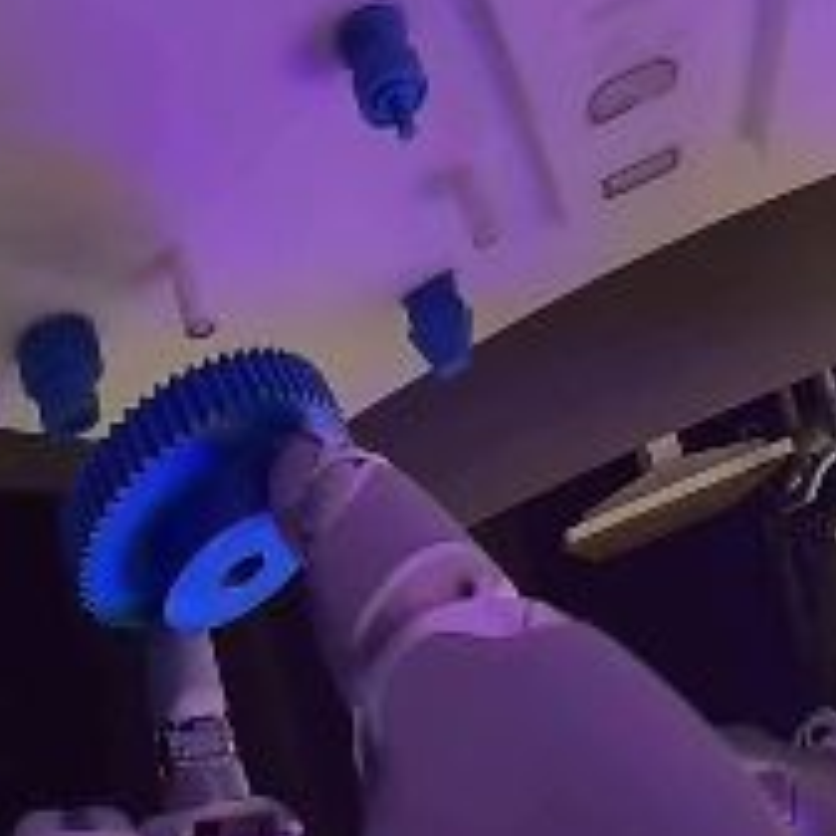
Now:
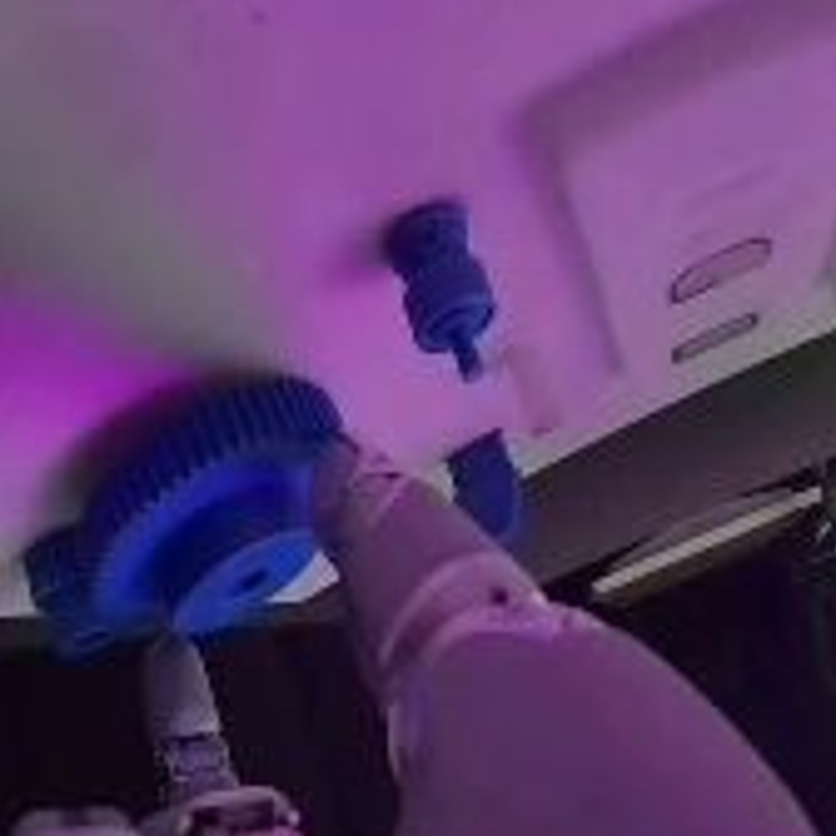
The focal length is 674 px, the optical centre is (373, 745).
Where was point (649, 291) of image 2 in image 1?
[570, 108]
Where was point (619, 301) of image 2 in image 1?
[546, 120]
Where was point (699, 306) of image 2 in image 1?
[619, 131]
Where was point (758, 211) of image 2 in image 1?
[657, 28]
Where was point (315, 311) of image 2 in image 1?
[281, 103]
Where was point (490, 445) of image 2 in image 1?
[444, 285]
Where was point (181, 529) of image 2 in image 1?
moved
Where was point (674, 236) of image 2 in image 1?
[584, 48]
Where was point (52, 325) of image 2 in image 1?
[66, 88]
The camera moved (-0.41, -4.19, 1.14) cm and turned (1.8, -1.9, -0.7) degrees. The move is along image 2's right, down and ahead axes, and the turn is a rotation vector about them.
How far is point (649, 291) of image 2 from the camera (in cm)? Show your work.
In image 1: (570, 108)
Lens distortion: too large to triangulate
Depth ≈ 12.0 cm
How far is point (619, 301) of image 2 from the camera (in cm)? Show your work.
In image 1: (546, 120)
Lens distortion: too large to triangulate
Depth ≈ 12.1 cm
